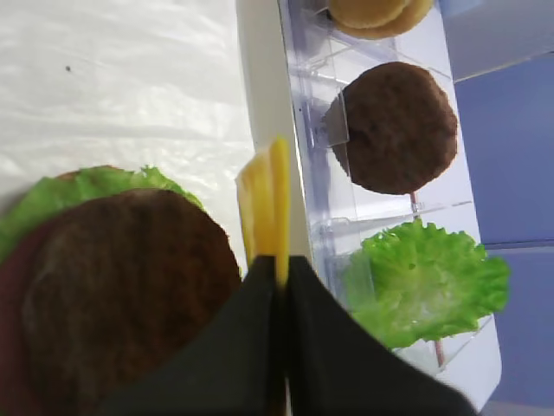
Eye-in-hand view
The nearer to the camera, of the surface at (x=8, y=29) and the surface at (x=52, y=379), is the surface at (x=52, y=379).
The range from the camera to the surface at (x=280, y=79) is 25.7 cm.
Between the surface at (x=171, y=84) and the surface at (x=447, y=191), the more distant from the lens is the surface at (x=447, y=191).
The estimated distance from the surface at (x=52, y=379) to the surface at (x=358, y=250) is 21.7 cm.
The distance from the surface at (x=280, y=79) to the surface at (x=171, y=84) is 6.9 cm.
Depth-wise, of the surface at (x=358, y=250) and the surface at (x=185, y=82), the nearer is the surface at (x=185, y=82).
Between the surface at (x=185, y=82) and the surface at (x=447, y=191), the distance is 38.3 cm.
